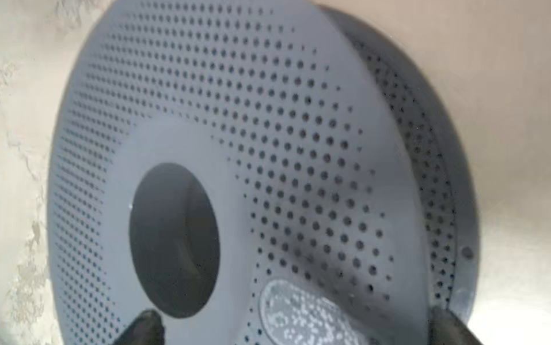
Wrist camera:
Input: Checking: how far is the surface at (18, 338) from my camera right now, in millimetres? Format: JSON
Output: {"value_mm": 408}
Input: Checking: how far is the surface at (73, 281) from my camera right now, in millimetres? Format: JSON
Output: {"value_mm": 202}
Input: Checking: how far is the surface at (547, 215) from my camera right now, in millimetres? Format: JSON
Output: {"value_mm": 136}
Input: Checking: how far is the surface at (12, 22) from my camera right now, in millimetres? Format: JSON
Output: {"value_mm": 393}
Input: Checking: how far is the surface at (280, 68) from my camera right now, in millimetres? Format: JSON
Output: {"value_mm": 118}
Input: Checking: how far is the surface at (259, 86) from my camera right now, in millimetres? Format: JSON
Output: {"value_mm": 124}
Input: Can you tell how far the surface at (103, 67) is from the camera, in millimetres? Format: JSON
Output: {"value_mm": 176}
